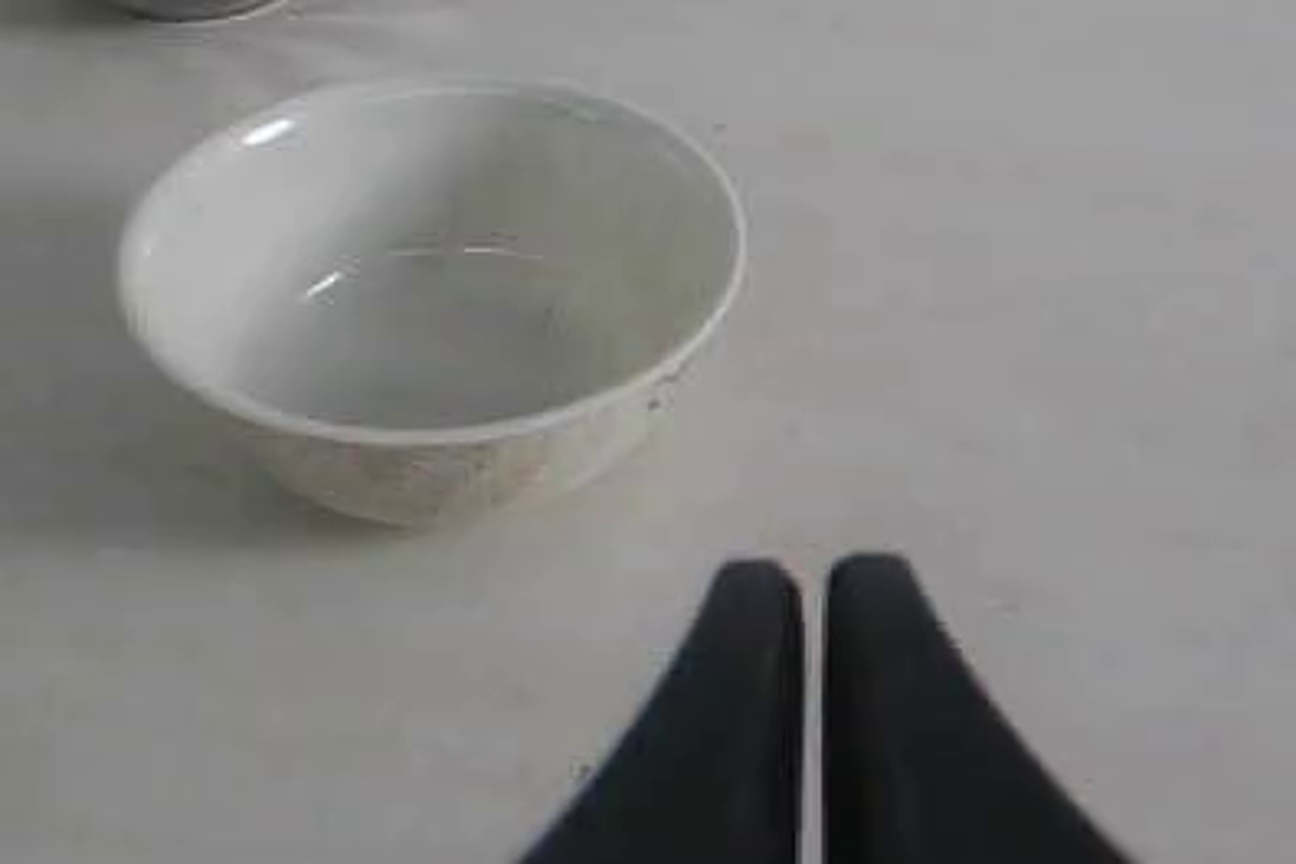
(1) For a 9 cm opening, is the white bowl narrow enough? True or false?
Solution: False.
